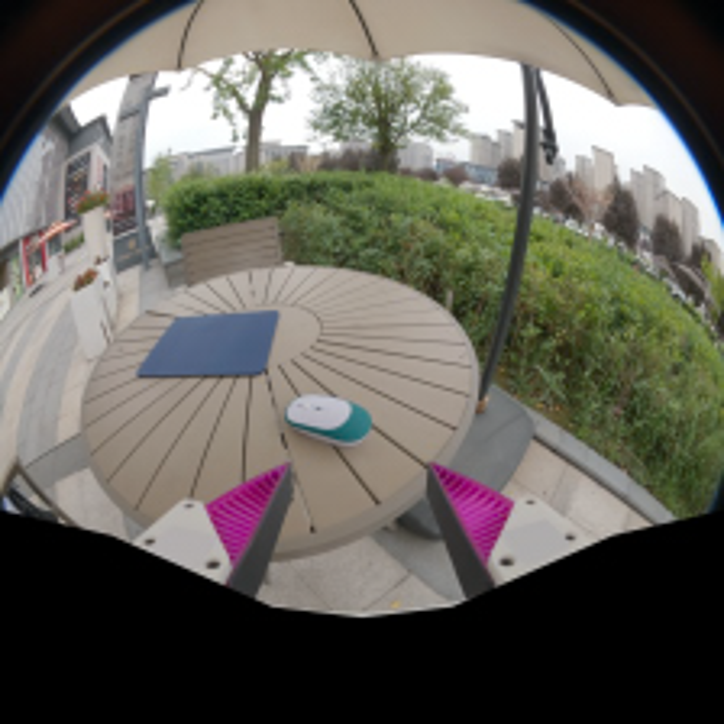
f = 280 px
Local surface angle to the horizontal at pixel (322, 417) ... 9°
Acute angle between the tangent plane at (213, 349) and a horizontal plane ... 1°
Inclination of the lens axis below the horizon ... 37°
